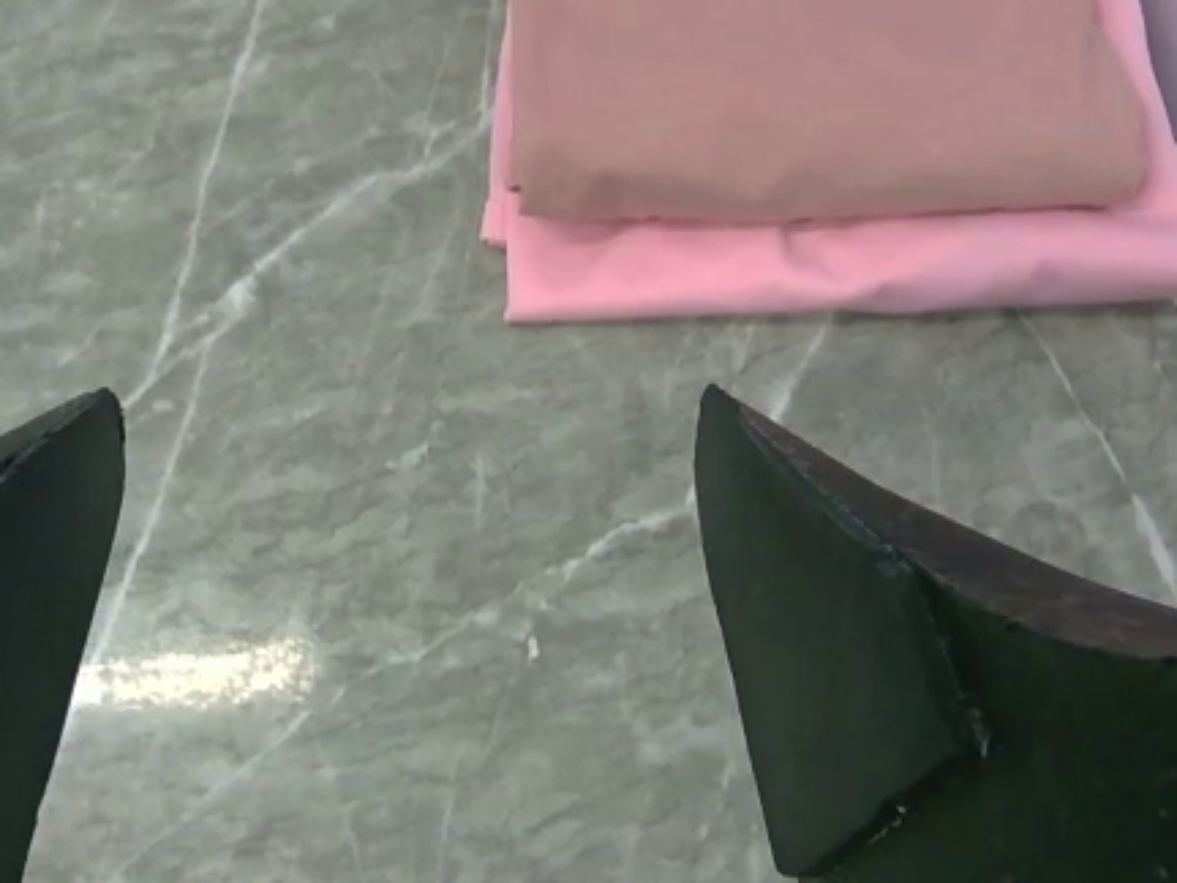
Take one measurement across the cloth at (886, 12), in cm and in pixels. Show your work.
Physical size: about 22.2 cm
Edge pixels: (519, 27), (1093, 5)
Size in pixels = sqrt((1093 - 519)^2 + (27 - 5)^2) = 574 px
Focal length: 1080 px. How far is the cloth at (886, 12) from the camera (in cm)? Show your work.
Distance = focal length * physical size / size in pixels = 1080 * 22.2 / 574 = 41.8 cm
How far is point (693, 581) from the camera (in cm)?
38.4
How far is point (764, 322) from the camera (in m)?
0.422
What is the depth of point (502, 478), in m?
0.408
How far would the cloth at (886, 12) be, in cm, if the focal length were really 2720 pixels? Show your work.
Distance = focal length * physical size / size in pixels = 2720 * 22.2 / 574 = 105.2 cm
